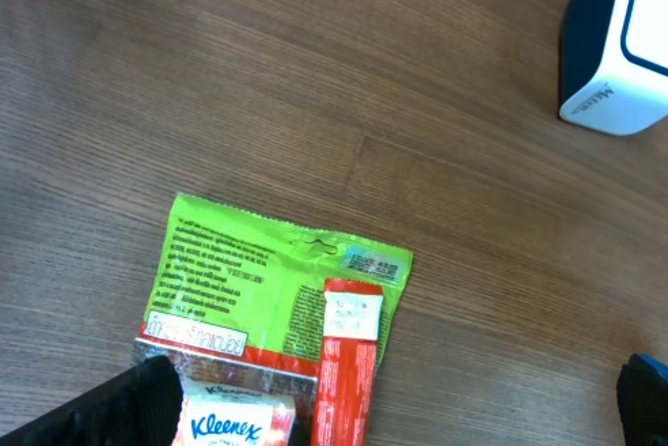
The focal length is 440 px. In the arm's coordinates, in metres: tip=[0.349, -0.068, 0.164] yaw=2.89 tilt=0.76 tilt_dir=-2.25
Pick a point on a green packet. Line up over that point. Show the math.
Green packet: at (279, 284)
Going straight down, the gripper lands at: (292, 344)
Error right in the picture ~ -0.008 m
Error up in the picture ~ 0.031 m
Picture right, in the arm's axes = (cos(yaw), sin(yaw)) = (cos(2.89), sin(2.89)) = (-0.969, 0.249)
Picture up, in the arm's axes = (-sin(yaw), cos(yaw)) = (-0.249, -0.969)
Move = error right * picture right + error up * picture up = -0.008 * (-0.969, 0.249) + 0.031 * (-0.249, -0.969) = (0.000, -0.032) m
Goal = tip + move = (0.349, -0.068) + (0.000, -0.032) = (0.349, -0.100) m
Length of the move = sqrt(0.000**2 + (-0.032)**2) = 0.032 m
Lined up before the move (within 0.02 m)? 0.032 >= 0.02, so no
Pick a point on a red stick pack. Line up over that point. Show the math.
Red stick pack: at (346, 373)
Going straight down, the gripper lands at: (292, 344)
Error right in the picture ~ 0.028 m
Error up in the picture ~ -0.014 m
Picture right, in the arm's axes = (cos(yaw), sin(yaw)) = (cos(2.89), sin(2.89)) = (-0.969, 0.249)
Picture up, in the arm's axes = (-sin(yaw), cos(yaw)) = (-0.249, -0.969)
Move = error right * picture right + error up * picture up = 0.028 * (-0.969, 0.249) + (-0.014) * (-0.249, -0.969) = (-0.024, 0.021) m
Goal = tip + move = (0.349, -0.068) + (-0.024, 0.021) = (0.325, -0.047) m
Length of the move = sqrt((-0.024)**2 + 0.021**2) = 0.032 m
Lined up before the move (within 0.02 m)? 0.032 >= 0.02, so no
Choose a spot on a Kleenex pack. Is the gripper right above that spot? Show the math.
Kleenex pack: at (231, 434)
Going straight down, the gripper lands at: (292, 344)
Error right in the picture ~ -0.028 m
Error up in the picture ~ -0.036 m
Picture right, in the arm's axes = (cos(yaw), sin(yaw)) = (cos(2.89), sin(2.89)) = (-0.969, 0.249)
Picture up, in the arm's axes = (-sin(yaw), cos(yaw)) = (-0.249, -0.969)
Move = error right * picture right + error up * picture up = -0.028 * (-0.969, 0.249) + (-0.036) * (-0.249, -0.969) = (0.036, 0.028) m
Goal = tip + move = (0.349, -0.068) + (0.036, 0.028) = (0.385, -0.040) m
Length of the move = sqrt(0.036**2 + 0.028**2) = 0.046 m
Lined up (within 0.02 m)? 0.046 >= 0.02, so no
